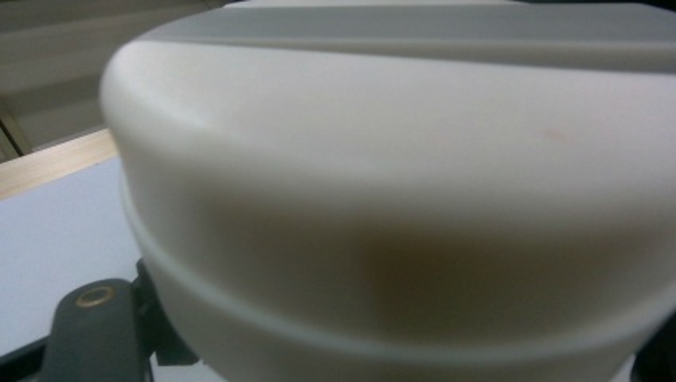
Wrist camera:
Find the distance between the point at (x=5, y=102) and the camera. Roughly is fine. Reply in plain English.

Roughly 103 cm.

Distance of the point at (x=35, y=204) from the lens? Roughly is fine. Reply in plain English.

Close to 20 cm.

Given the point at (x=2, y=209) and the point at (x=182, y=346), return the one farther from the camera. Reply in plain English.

The point at (x=2, y=209) is further.

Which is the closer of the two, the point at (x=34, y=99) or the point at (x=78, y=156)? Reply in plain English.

Pretty sure it's the point at (x=78, y=156).

